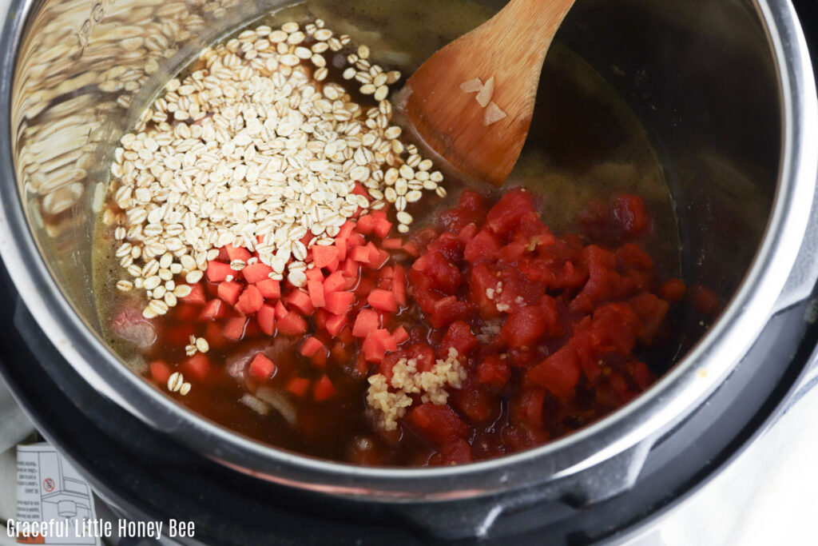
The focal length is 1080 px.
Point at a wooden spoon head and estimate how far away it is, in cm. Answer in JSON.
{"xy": [467, 117], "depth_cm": 42.0}
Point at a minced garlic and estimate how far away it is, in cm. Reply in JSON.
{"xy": [413, 386], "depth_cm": 36.5}
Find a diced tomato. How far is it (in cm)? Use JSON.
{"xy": [437, 423], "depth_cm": 35.9}
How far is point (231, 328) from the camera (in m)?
0.39
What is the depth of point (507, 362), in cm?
36.6
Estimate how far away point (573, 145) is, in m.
0.43
